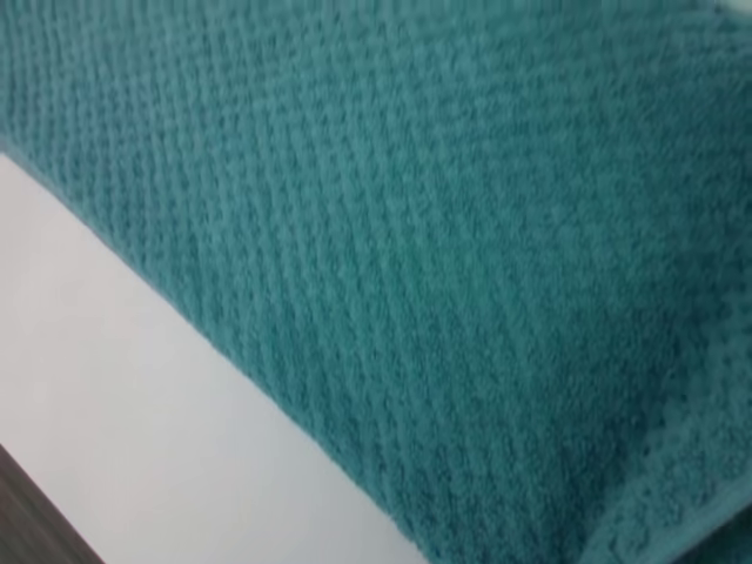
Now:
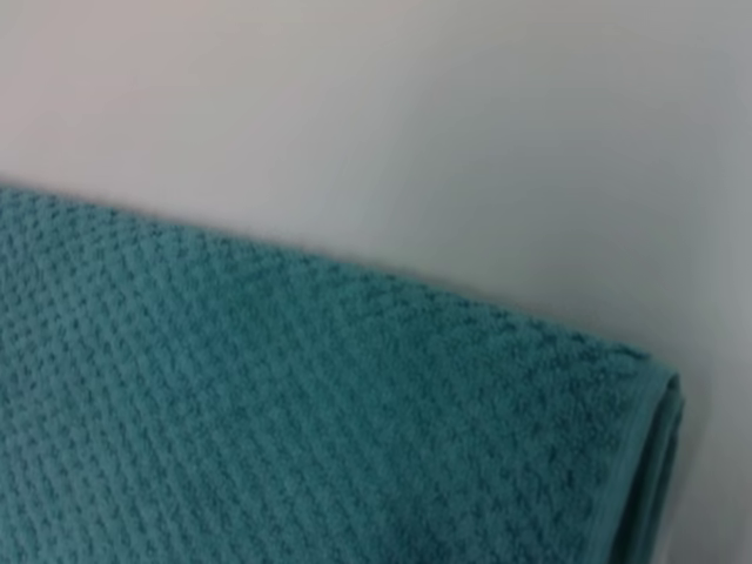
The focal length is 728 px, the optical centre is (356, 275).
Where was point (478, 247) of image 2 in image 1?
out of view
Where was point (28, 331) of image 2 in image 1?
[302, 1]
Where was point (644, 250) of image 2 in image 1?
out of view
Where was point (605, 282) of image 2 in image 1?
out of view
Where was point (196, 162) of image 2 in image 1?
out of view
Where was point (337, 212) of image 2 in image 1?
out of view
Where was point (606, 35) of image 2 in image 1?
out of view
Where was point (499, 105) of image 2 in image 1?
out of view
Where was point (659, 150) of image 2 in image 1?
out of view
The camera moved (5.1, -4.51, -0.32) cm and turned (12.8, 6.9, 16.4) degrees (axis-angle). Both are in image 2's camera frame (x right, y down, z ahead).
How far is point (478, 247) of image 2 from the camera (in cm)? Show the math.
Match in image 1: out of view, so can't triangulate
Depth by eye ≈ 23.0 cm
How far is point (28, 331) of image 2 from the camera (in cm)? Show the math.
Match in image 1: (302, 1)
Lens distortion: small
With the camera's turn undone = (302, 1) rotated by (-12.8, -6.9, -16.4) degrees = (168, 207)
Disparity in x = 168 − 28 = 140 px
Pixels from centre = 168 − 356 = -188 px
Depth = (focal length × move right − pixels from centre × move ahead) ÷ disparity = (728 × 5.1 − (-188) × (-0.32)) ÷ 140 = (3712.8 − 60.16) ÷ 140 = 3652.64 ÷ 140 = 26.1 cm
